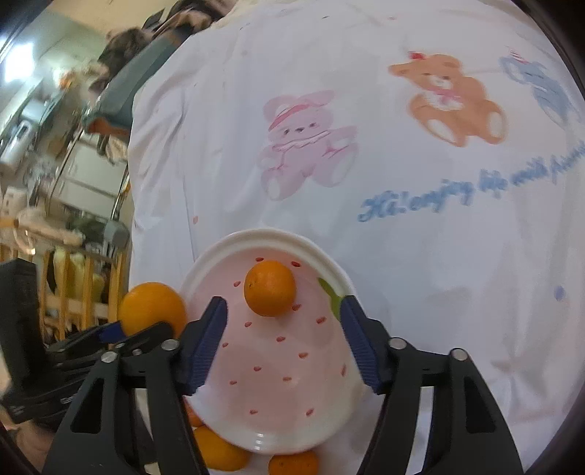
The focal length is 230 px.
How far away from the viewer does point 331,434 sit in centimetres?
10.8

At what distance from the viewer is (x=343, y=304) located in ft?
0.360

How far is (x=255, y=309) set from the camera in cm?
17.2

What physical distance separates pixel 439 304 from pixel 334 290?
0.244ft

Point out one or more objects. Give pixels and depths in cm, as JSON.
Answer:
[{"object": "plated tangerine", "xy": [269, 288], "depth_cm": 16.4}]

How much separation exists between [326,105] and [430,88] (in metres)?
0.115

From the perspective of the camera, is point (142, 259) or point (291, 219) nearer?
point (291, 219)

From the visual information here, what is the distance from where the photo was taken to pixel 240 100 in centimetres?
26.8

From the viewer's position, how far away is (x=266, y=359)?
0.180 metres

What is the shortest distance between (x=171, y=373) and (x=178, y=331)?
0.112 meters

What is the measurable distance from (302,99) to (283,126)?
0.044 m

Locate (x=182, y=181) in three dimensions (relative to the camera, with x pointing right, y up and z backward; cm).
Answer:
(-14.2, 8.7, -28.6)

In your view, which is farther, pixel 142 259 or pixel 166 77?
pixel 166 77

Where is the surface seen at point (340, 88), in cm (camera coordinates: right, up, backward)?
(6.3, 17.2, -20.2)

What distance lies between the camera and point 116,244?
4.756 feet

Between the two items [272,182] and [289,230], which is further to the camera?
[272,182]

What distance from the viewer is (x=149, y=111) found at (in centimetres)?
34.8

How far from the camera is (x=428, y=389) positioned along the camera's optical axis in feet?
0.339
